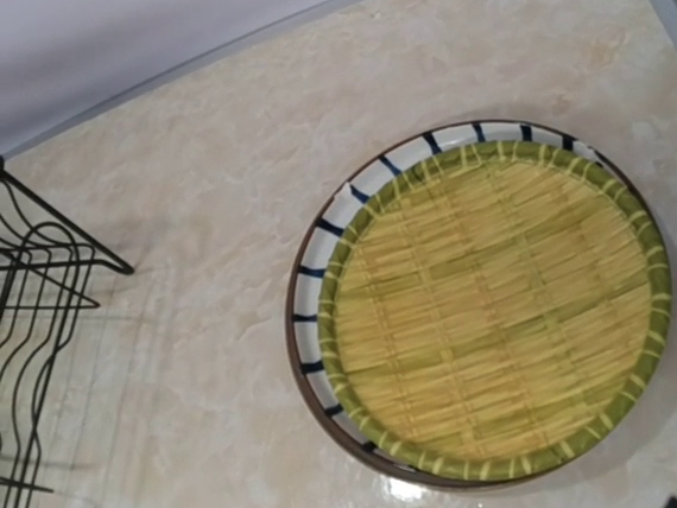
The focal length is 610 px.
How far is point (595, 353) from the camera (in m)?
0.267
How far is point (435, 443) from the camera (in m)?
0.272
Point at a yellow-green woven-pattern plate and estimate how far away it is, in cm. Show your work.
Pixel: (494, 299)
Edges: (320, 311), (669, 311)
Size in the image = 669 − 320 = 349 px
Physical size ≈ 17.4 cm
Distance = focal length × physical size / size in the image = 610 × 17.4 / 349 = 30.4 cm
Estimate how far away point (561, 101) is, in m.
0.376
